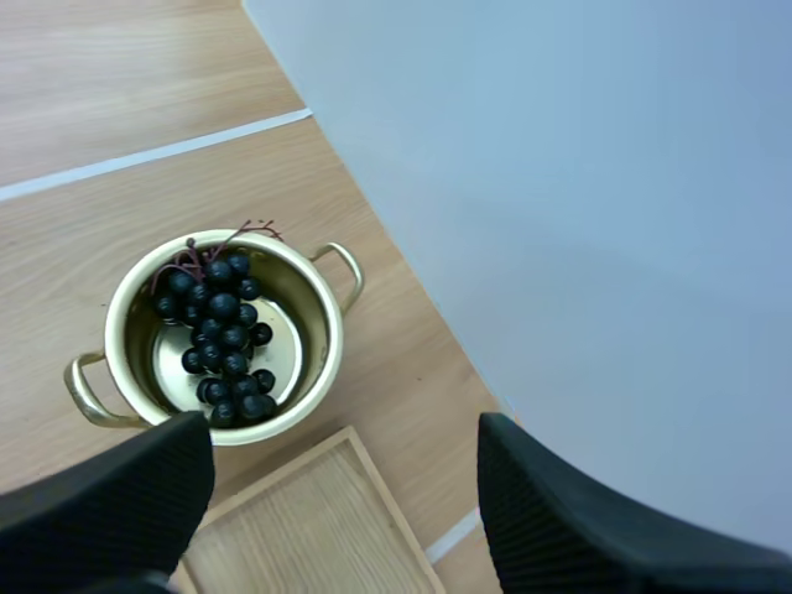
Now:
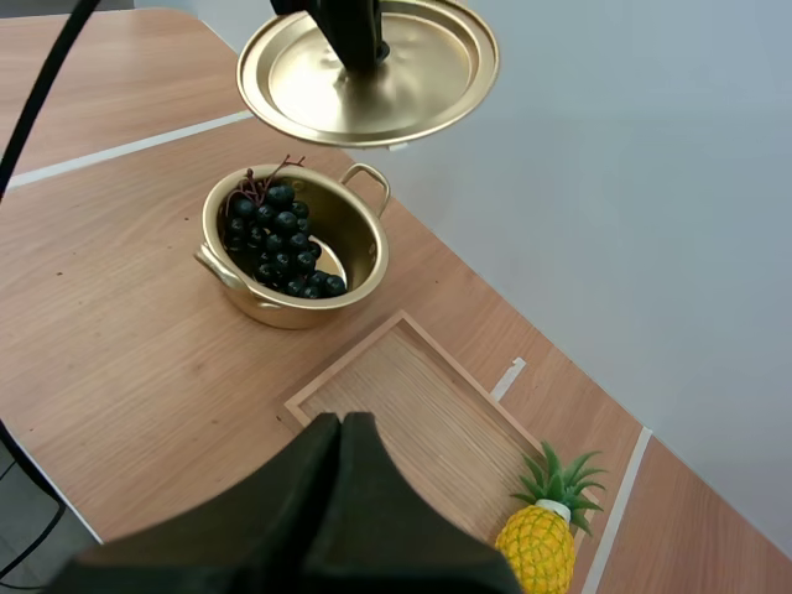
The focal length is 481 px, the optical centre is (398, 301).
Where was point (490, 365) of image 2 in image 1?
[448, 504]
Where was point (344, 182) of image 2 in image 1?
[313, 259]
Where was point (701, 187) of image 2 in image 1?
[774, 414]
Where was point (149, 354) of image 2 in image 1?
[35, 444]
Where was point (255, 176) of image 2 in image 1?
[200, 244]
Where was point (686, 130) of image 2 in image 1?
[771, 335]
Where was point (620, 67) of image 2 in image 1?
[693, 215]
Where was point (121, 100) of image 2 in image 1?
[107, 104]
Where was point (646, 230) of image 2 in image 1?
[683, 426]
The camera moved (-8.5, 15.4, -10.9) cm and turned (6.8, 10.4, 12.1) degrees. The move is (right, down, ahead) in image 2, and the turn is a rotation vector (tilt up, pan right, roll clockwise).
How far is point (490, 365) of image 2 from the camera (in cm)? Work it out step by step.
Same point in image 1: (448, 504)
Lens distortion: small
Without the rotation = (448, 504) rotated by (-6.8, -10.4, -12.1) degrees = (411, 565)
Parallax in y = 565 - 365 = 200 px
Pixels from centre = 565 - 301 = 264 px
Depth = (focal length · move down - pixels from centre · move ahead) / parallax = (481 · 15.4 - 264 · (-10.9)) / 200 = (7407.4 - (-2877.6)) / 200 = 10285 / 200 = 51.4 cm
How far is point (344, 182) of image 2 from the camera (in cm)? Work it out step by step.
Same point in image 1: (313, 259)
Lens distortion: small
Without the rotation = (313, 259) rotated by (-6.8, -10.4, -12.1) degrees = (218, 344)
Parallax in y = 344 - 182 = 162 px
Pixels from centre = 344 - 301 = 43 px
Depth = (focal length · move down - pixels from centre · move ahead) / parallax = (481 · 15.4 - 43 · (-10.9)) / 162 = (7407.4 - (-468.7)) / 162 = 7876.1 / 162 = 48.6 cm
